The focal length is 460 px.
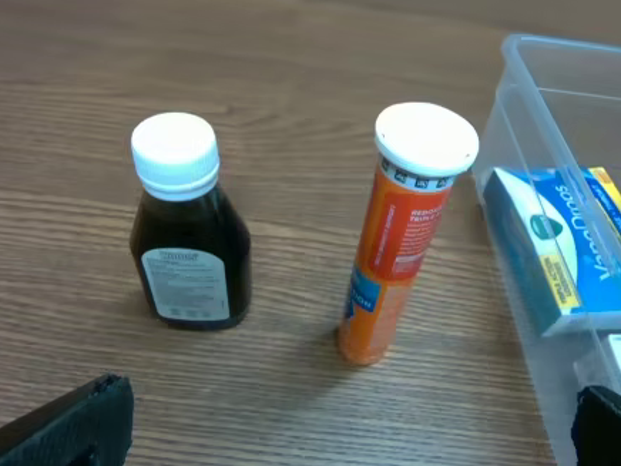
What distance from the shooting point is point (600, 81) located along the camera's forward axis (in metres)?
0.31

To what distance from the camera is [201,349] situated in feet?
0.78

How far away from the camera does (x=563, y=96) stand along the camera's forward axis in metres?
0.32

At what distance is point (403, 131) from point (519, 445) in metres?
0.17

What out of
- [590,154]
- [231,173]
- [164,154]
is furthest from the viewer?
[590,154]

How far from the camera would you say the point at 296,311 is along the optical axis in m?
0.26

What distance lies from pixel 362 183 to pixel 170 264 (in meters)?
0.17

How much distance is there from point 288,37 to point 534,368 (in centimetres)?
38.4

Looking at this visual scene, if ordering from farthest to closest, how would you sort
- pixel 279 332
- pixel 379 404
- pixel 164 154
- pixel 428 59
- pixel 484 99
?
pixel 428 59 > pixel 484 99 > pixel 279 332 > pixel 379 404 > pixel 164 154

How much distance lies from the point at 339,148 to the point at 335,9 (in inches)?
10.19

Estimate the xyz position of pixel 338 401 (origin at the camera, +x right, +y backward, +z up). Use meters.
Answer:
(0.014, -0.222, -0.081)

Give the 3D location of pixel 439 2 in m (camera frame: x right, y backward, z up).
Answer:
(0.154, -0.541, 0.275)

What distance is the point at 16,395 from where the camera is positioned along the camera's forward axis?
216mm

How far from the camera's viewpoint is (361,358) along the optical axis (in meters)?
0.23

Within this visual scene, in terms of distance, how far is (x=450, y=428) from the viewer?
0.22m

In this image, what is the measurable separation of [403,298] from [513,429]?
0.09 meters

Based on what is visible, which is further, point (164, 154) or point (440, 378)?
point (440, 378)

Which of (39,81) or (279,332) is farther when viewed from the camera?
(39,81)

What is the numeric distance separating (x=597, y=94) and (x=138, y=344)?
1.125 feet

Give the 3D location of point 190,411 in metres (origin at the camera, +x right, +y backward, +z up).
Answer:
(-0.054, -0.215, -0.081)

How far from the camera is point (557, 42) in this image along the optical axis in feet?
0.97

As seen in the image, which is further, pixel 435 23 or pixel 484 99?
pixel 435 23

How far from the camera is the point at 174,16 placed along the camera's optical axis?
480 mm
